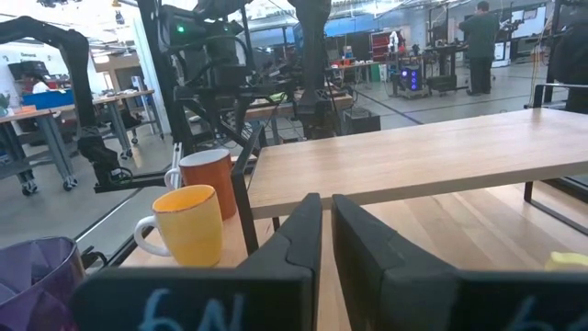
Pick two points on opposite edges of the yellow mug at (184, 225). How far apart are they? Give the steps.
True size ≈ 11.6 cm
Opposite edges: (136, 225), (221, 225)
Apparent size = 221 - 136 = 85 px
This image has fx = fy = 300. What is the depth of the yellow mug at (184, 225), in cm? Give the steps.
Depth = focal length · true size / apparent size = 300 · 11.6 / 85 = 40.9 cm
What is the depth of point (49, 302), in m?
0.18
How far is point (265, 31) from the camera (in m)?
3.57
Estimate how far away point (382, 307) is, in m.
0.06
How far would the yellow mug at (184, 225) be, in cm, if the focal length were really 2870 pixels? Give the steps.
Depth = focal length · true size / apparent size = 2870 · 11.6 / 85 = 391.7 cm
